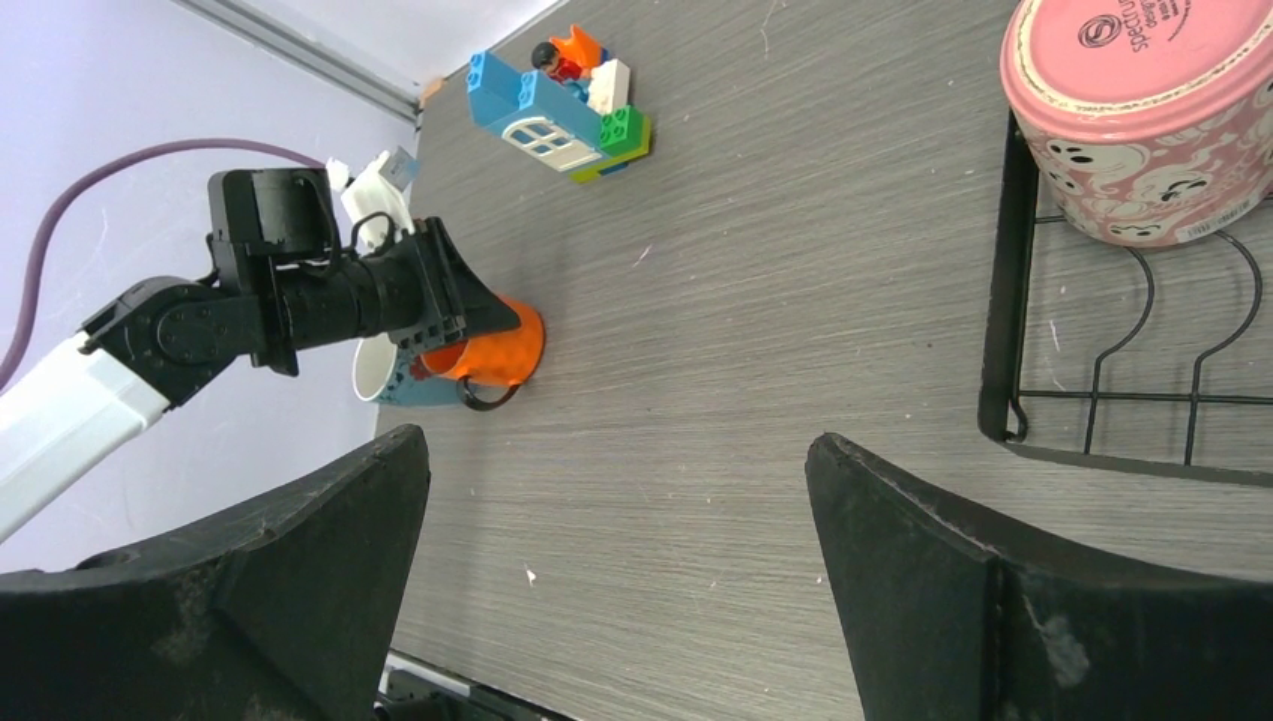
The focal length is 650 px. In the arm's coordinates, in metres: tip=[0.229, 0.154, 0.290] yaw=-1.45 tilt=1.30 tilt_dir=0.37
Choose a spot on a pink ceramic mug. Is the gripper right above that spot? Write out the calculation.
Pink ceramic mug: at (1138, 75)
Where the gripper would land: (973, 526)
Gap right in the picture ≈ 0.112 m
Gap up in the picture ≈ 0.128 m
Picture right, in the arm's axes = (cos(yaw), sin(yaw)) = (cos(-1.45), sin(-1.45)) = (0.121, -0.993)
Picture up, in the arm's axes = (-sin(yaw), cos(yaw)) = (0.993, 0.121)
Move = gap right × picture right + gap up × picture up = 0.112 × (0.121, -0.993) + 0.128 × (0.993, 0.121) = (0.141, -0.096) m
Target = tip + move = (0.229, 0.154) + (0.141, -0.096) = (0.370, 0.058) m
Length of the move = √(0.141² + (-0.096)²) = 0.171 m
Lined up (within 0.02 m)? 0.171 ≥ 0.02, so no
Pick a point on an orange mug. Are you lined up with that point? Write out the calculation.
Orange mug: at (493, 359)
Where the gripper would land: (973, 526)
Gap right in the picture ≈ -0.351 m
Gap up in the picture ≈ 0.163 m
Picture right, in the arm's axes = (cos(yaw), sin(yaw)) = (cos(-1.45), sin(-1.45)) = (0.121, -0.993)
Picture up, in the arm's axes = (-sin(yaw), cos(yaw)) = (0.993, 0.121)
Move = gap right × picture right + gap up × picture up = -0.351 × (0.121, -0.993) + 0.163 × (0.993, 0.121) = (0.119, 0.368) m
Target = tip + move = (0.229, 0.154) + (0.119, 0.368) = (0.348, 0.522) m
Length of the move = √(0.119² + 0.368²) = 0.387 m
Lined up (within 0.02 m)? 0.387 ≥ 0.02, so no
